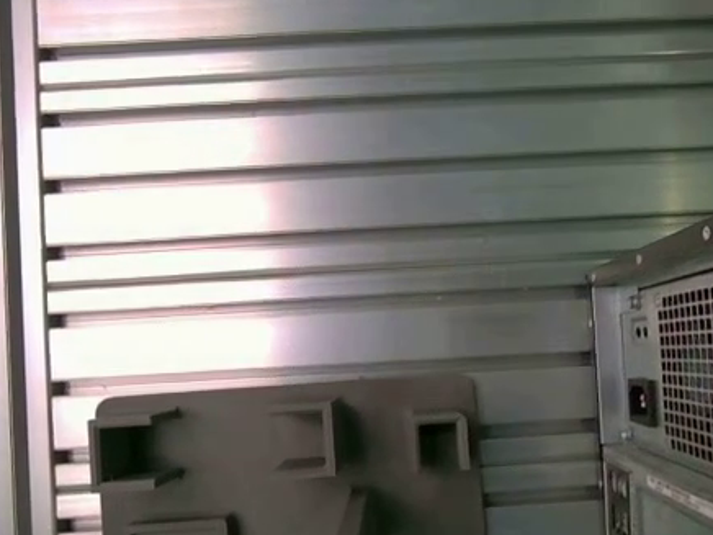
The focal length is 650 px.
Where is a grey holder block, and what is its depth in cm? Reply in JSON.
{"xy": [121, 445], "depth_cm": 35.5}
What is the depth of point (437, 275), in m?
0.384
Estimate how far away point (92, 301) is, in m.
0.380
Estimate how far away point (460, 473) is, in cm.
37.5
